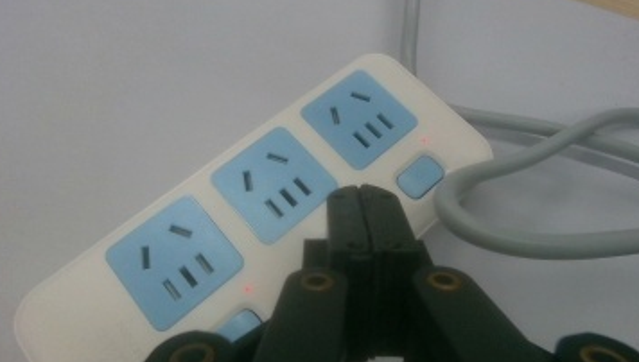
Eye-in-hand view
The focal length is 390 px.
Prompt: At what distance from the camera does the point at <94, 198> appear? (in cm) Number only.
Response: 16.5

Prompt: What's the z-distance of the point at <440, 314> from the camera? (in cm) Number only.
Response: 6.2

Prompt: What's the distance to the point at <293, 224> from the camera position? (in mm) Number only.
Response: 132

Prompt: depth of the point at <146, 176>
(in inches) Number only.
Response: 6.7

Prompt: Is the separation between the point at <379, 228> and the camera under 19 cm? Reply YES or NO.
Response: YES

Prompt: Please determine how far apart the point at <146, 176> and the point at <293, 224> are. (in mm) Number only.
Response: 78

